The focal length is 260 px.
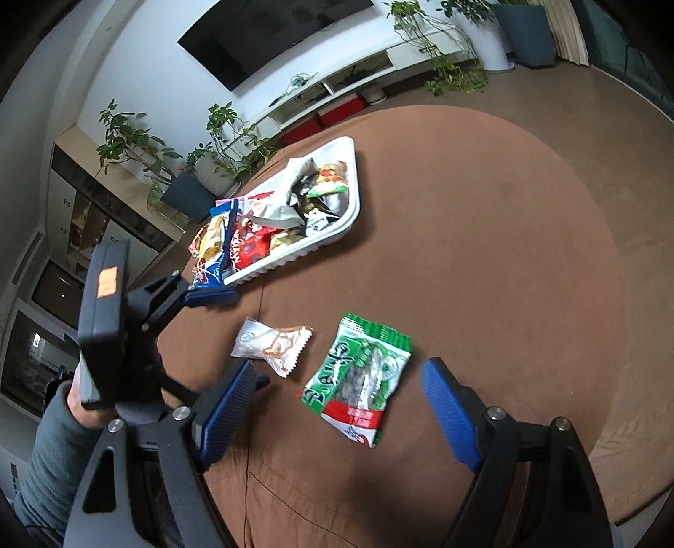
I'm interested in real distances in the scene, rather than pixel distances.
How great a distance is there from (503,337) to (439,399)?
0.267 feet

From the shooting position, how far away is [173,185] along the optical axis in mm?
2032

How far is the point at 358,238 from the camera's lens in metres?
0.25

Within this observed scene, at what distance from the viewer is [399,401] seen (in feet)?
0.49

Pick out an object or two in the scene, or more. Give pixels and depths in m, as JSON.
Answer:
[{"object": "cat packet", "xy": [274, 343], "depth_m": 0.221}]

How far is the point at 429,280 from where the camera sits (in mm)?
183

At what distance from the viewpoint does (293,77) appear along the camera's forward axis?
1591mm

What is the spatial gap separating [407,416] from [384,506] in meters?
0.06

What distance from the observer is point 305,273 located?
0.27m

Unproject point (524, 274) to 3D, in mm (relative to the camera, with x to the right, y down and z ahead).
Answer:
(127, -11, 141)

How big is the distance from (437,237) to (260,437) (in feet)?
0.74

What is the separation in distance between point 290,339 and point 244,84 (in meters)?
2.44

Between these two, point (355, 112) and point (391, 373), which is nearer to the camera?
point (391, 373)

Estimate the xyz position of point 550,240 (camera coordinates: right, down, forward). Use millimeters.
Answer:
(155, -37, 137)

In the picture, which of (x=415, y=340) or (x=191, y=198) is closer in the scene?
(x=415, y=340)

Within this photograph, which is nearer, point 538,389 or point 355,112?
point 538,389

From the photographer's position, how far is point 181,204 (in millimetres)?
2250

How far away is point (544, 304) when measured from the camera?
0.12 meters
